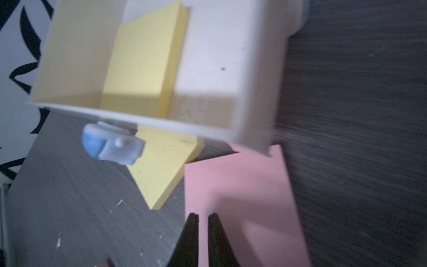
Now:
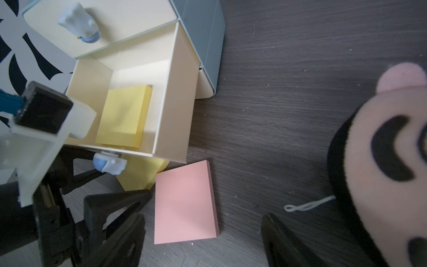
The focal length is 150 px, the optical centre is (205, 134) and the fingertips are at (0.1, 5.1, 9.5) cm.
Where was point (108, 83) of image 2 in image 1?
[119, 20]
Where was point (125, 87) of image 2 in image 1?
[144, 15]
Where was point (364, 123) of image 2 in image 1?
out of view
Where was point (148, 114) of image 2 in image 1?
[182, 61]
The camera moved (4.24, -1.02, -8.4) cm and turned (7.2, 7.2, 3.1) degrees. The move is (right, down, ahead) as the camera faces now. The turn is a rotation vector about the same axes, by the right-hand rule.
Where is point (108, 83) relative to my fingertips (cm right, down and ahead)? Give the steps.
Match in image 1: (119, 20)
Lens distortion: small
Corrected for the turn = (119, 20) rotated by (-7.2, -7.2, -3.1) degrees = (95, 45)
Parallax in y = 45 - 83 = -38 px
Pixels from centre = 45 - 134 = -89 px
Depth = (focal length * move down - pixels from centre * move ahead) / parallax = (150 * (-1.02) - (-89) * (-8.4)) / (-38) = (-153 - 747.6) / (-38) = -900.6 / (-38) = 23.7 cm
Right of the camera ~ -15.4 cm
Down from the camera ~ -7.6 cm
Offset = (right, down, depth) - fingertips = (-15.4, -7.6, 23.7) - (0.1, 5.1, 9.5) = (-15.5, -12.7, 14.2) cm
Between the fingers? no
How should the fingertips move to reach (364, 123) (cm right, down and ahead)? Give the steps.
Match in image 1: out of view, so can't triangulate
Estimated depth ~ 9.0 cm
Right of the camera = (x - centre x) * depth / focal length = (364 - 205) * 9.0 / 150 = 9.5 cm
Down from the camera = (y - centre y) * depth / focal length = (123 - 134) * 9.0 / 150 = -0.7 cm
Offset = (right, down, depth) - fingertips = (9.5, -0.7, 9.0) - (0.1, 5.1, 9.5) = (9.4, -5.8, -0.5) cm
Between the fingers? no
